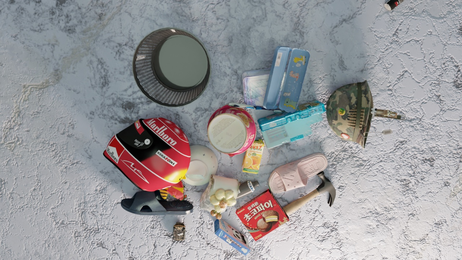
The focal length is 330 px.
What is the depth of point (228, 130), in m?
1.103
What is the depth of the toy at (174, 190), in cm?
120.5
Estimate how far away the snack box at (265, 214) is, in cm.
125.5
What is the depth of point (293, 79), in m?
1.044
